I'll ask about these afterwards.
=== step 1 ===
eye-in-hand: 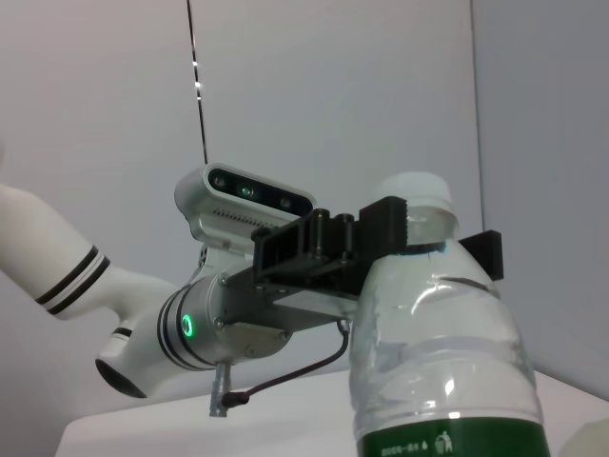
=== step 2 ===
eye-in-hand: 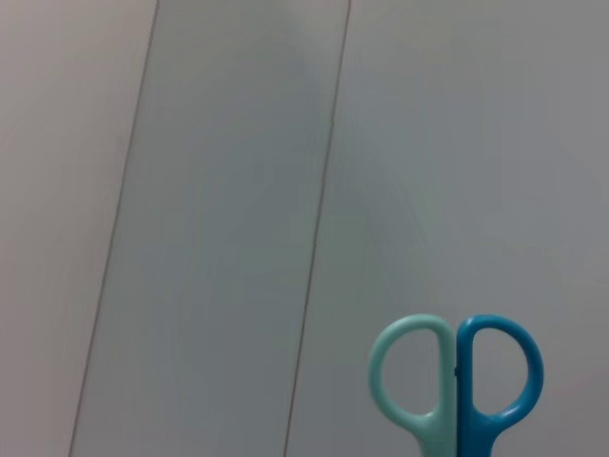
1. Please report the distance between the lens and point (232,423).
0.582 m
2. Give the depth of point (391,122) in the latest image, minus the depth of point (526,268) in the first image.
-0.243 m
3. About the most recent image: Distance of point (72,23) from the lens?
0.764 m
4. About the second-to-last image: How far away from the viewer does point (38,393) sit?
0.732 m
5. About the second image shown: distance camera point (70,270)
0.761 m
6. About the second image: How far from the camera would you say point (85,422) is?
0.756 m
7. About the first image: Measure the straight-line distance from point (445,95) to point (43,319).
0.616 m
